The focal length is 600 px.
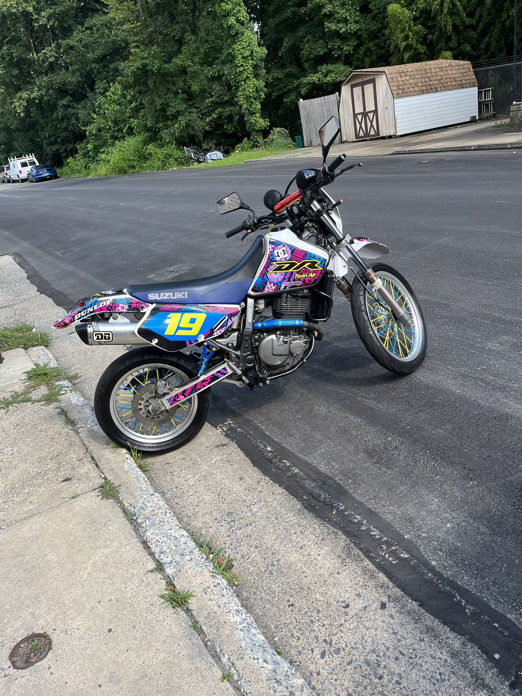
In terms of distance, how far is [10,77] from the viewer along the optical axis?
2090 inches

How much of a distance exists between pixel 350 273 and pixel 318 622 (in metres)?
3.19

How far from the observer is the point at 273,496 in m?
3.42

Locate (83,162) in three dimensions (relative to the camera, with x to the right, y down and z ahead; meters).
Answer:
(-14.37, -14.96, 48.56)

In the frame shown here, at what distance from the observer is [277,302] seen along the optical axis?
13.2 feet

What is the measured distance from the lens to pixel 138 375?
389cm

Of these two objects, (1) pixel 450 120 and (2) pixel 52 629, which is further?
(1) pixel 450 120

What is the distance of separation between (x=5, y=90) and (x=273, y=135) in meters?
35.2

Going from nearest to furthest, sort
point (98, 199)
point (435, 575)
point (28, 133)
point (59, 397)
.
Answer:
point (435, 575)
point (59, 397)
point (98, 199)
point (28, 133)

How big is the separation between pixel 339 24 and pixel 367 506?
3509cm

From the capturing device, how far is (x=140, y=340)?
3707 millimetres

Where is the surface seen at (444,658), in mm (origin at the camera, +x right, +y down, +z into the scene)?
(699, 1184, 2293)

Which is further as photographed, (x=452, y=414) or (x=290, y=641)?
(x=452, y=414)

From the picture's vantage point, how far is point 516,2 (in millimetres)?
23781

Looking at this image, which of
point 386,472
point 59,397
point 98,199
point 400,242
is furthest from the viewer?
point 98,199

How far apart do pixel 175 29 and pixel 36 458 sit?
4257 centimetres

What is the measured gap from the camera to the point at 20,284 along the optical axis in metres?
10.2

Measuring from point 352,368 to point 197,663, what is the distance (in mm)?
2873

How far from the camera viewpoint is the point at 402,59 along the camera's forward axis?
30.1 meters

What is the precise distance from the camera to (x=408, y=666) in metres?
2.29

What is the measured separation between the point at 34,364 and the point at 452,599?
445cm

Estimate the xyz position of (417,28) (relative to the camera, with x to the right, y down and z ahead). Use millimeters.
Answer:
(7429, -15159, 28531)

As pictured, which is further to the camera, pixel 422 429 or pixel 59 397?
pixel 59 397
